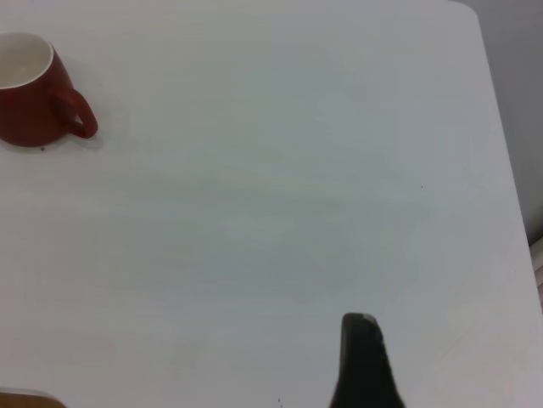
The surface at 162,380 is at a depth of 442 mm.
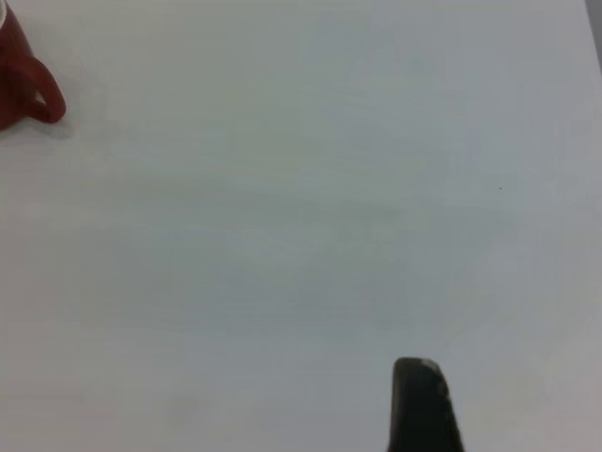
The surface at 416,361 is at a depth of 485 mm.
